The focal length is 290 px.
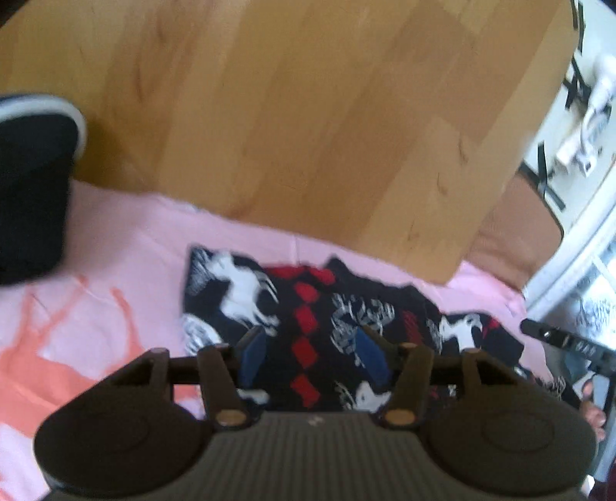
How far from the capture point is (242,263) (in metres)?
0.211

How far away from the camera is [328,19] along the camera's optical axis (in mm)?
193

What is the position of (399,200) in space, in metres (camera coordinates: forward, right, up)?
(0.343, 0.103, 0.080)

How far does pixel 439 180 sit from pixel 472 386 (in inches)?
12.53

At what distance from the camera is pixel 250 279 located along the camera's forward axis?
20.6 cm

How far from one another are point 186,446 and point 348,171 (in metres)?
0.307

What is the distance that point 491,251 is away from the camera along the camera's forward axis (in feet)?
1.420

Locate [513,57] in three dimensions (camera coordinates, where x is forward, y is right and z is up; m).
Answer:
(0.220, 0.244, 0.257)

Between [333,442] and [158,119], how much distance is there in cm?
30.2

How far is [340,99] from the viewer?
0.253 meters

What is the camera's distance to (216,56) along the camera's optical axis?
0.659 ft

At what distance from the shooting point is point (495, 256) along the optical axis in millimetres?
446

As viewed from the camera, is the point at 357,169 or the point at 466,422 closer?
the point at 466,422

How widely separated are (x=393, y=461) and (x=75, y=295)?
0.206 m

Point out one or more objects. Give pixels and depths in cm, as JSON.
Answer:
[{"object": "pink cloth", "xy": [127, 239], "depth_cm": 20.8}, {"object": "dark patterned garment", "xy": [308, 308], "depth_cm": 23.0}]

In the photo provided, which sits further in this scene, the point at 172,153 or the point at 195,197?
the point at 195,197

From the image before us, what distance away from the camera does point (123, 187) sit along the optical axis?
0.258 meters

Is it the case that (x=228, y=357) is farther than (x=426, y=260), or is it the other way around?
(x=426, y=260)
